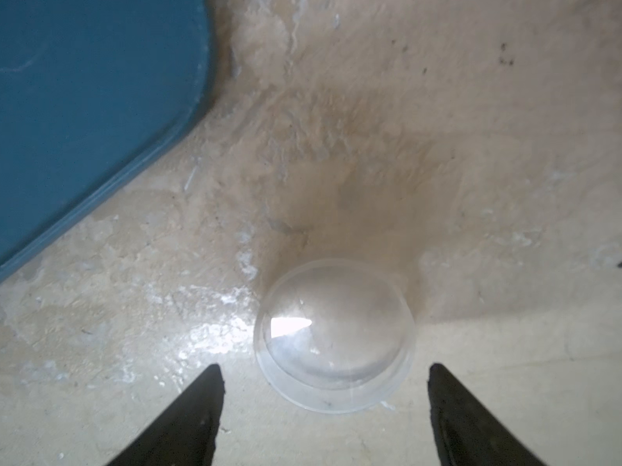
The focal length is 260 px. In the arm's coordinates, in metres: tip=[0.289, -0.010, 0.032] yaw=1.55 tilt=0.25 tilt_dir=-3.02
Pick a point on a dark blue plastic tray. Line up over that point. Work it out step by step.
Dark blue plastic tray: pixel (81, 81)
Going straight down, the gripper lands at: (327, 340)
Error right in the picture: about -0.085 m
Error up in the picture: about 0.096 m
Picture right, in the arm's axes = (cos(yaw), sin(yaw)) = (cos(1.55), sin(1.55)) = (0.021, 1.000)
Picture up, in the arm's axes = (-sin(yaw), cos(yaw)) = (-1.000, 0.021)
Move = error right * picture right + error up * picture up = -0.085 * (0.021, 1.000) + 0.096 * (-1.000, 0.021) = (-0.098, -0.083) m
Goal = tip + move = (0.289, -0.010) + (-0.098, -0.083) = (0.191, -0.093) m
Length of the move = sqrt((-0.098)^2 + (-0.083)^2) = 0.128 m
Lined up before moving (within 0.02 m)? 0.128 >= 0.02, so no
